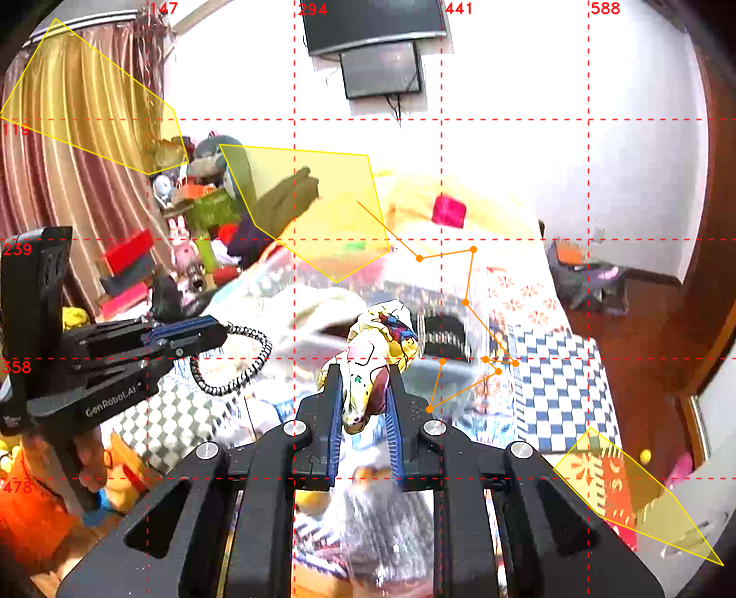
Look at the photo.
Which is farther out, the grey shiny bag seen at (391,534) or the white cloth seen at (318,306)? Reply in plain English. In this photo, of the grey shiny bag seen at (391,534) and the white cloth seen at (318,306), the more distant one is the white cloth.
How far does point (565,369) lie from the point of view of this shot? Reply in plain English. By my estimate, point (565,369) is 0.25 m from the camera.
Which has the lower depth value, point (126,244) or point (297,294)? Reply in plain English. Comparing how far point (126,244) and point (297,294) are from the camera, the nearer is point (297,294).
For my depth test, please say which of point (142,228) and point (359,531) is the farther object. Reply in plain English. Of point (142,228) and point (359,531), the more distant from the viewpoint is point (142,228).
